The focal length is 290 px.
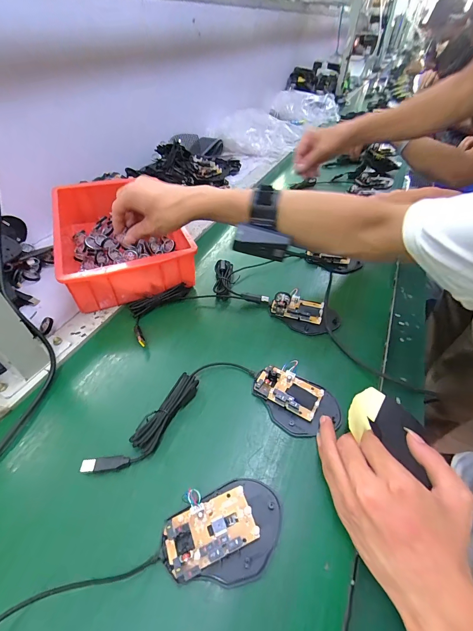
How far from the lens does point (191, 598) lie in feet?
0.770

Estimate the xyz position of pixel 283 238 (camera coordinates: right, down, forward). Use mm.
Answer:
(57, -93, 350)

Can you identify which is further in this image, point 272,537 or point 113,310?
point 113,310

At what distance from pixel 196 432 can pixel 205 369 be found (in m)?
0.087

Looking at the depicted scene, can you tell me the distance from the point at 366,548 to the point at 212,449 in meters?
0.162

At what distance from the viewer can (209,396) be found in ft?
1.190

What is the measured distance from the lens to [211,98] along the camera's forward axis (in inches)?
49.45

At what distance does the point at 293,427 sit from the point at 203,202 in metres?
0.291

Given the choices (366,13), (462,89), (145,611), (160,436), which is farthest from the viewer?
(366,13)

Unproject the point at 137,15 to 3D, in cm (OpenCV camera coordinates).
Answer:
(-26.4, -79.7, 76.8)

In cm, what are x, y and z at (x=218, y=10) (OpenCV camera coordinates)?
(-5.2, -86.0, 81.5)

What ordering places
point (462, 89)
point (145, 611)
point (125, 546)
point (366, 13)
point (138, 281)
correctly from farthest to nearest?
point (366, 13), point (462, 89), point (138, 281), point (125, 546), point (145, 611)

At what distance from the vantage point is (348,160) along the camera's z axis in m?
0.897

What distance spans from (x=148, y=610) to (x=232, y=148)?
43.73 inches

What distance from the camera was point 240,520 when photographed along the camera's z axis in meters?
0.267

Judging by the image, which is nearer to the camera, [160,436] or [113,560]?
[113,560]

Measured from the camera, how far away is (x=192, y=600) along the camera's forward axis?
23.4cm

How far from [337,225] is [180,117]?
1.338 meters

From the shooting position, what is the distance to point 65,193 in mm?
561

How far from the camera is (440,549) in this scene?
8.48 inches

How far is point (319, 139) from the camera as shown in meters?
0.620

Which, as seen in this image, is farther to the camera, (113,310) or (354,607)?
(113,310)

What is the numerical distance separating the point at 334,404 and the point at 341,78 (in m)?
1.851
